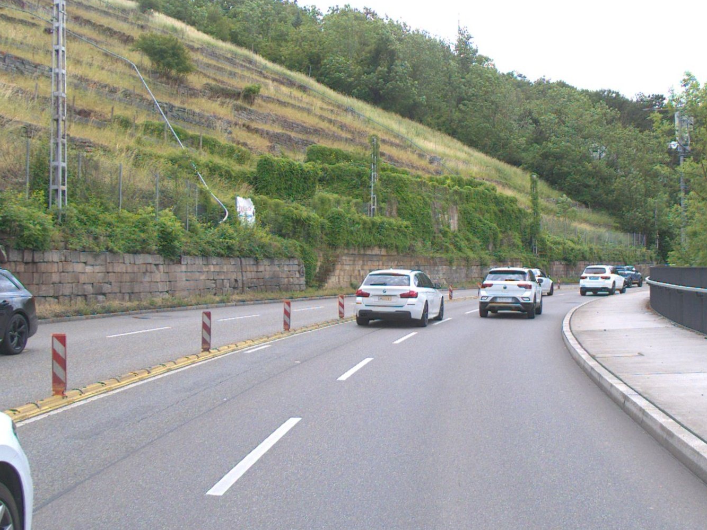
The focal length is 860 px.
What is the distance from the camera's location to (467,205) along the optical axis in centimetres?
6538

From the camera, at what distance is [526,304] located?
1031 inches

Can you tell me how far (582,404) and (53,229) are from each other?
16.5 m

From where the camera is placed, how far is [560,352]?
16150mm

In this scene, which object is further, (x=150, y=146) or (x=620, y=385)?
(x=150, y=146)

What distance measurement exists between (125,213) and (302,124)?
38909 millimetres

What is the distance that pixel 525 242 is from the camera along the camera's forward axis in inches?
2892

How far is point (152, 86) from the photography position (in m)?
50.9

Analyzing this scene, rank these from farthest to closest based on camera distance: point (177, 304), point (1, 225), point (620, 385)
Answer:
point (177, 304) > point (1, 225) > point (620, 385)

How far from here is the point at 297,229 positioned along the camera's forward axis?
41747mm

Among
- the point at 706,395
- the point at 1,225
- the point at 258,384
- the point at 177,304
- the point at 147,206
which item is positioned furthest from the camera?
the point at 147,206

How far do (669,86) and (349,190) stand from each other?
30127 millimetres

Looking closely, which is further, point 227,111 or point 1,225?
point 227,111

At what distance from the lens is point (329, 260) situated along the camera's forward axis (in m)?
44.5

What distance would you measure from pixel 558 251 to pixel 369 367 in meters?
64.0

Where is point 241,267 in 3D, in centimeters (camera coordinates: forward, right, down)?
(3491, -450, 10)

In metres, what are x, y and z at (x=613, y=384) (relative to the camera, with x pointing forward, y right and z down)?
(10.64, 3.29, 1.44)

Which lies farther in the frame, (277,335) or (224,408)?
(277,335)

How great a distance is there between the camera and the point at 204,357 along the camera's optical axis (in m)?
14.1

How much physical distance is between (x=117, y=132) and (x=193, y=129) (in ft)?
29.2

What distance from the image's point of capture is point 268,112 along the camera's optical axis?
64.3m

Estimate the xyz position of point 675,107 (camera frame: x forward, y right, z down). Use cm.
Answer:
(2662, 1022, -476)

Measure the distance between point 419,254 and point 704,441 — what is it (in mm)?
48624
